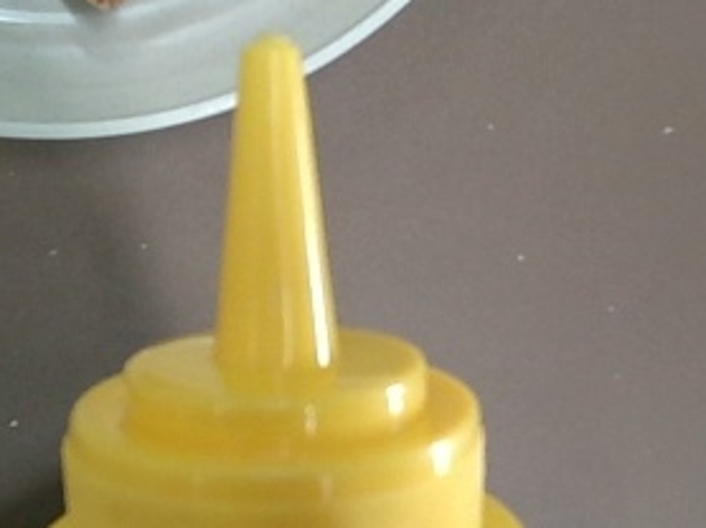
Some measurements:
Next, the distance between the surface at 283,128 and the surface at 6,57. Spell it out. Six centimetres
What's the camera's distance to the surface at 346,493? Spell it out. Eight centimetres
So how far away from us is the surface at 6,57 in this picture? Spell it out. Nineteen centimetres
